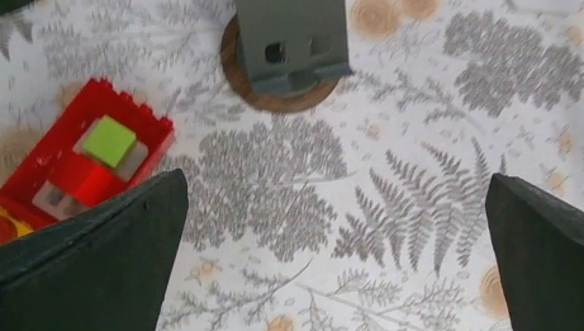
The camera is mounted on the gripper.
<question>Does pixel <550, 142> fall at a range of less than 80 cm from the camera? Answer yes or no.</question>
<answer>Yes.</answer>
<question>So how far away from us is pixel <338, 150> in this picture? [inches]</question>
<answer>16.3 in.</answer>
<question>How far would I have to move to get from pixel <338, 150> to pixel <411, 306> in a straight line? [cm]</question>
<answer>12.7 cm.</answer>
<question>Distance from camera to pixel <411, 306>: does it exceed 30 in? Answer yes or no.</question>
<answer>No.</answer>
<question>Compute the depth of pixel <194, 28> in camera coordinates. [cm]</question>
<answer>41.3 cm.</answer>
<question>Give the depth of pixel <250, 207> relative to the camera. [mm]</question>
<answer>402 mm.</answer>
